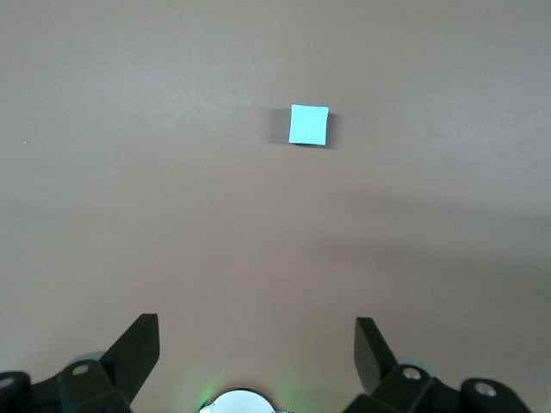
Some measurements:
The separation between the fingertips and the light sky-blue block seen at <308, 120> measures 424mm.
